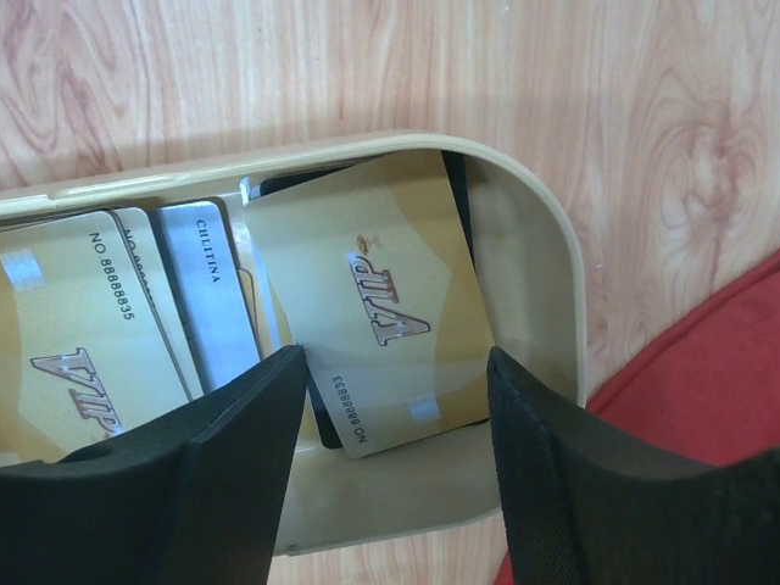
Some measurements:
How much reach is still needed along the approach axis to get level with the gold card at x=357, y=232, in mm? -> 22 mm
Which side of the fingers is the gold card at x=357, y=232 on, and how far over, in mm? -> 9 mm to the left
